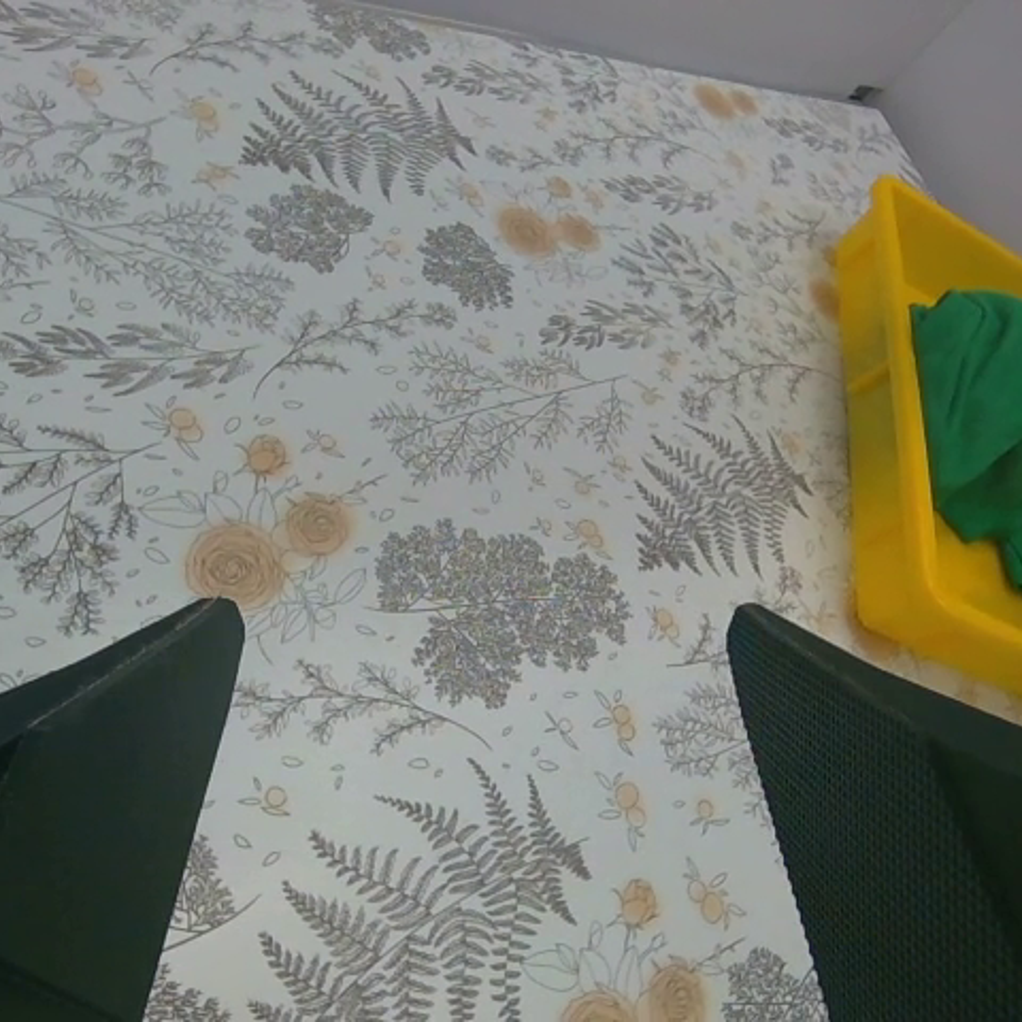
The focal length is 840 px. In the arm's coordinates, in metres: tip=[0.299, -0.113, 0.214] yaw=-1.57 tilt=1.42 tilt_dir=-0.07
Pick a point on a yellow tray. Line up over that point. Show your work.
Yellow tray: at (935, 595)
Spot straight below the gripper: (249, 812)
Gap right in the image ~ 0.320 m
Gap up in the image ~ 0.123 m
Image right, in the arm's axes = (cos(yaw), sin(yaw)) = (cos(-1.57), sin(-1.57)) = (0.001, -1.000)
Image up, in the arm's axes = (-sin(yaw), cos(yaw)) = (1.000, 0.001)
Move = gap right * image right + gap up * image up = 0.320 * (0.001, -1.000) + 0.123 * (1.000, 0.001) = (0.123, -0.320) m
Goal = tip + move = (0.299, -0.113) + (0.123, -0.320) = (0.422, -0.433) m
Distance to move = sqrt(0.123**2 + (-0.320)**2) = 0.343 m
Lined up to begin with (within 0.02 m)? 0.343 >= 0.02, so no
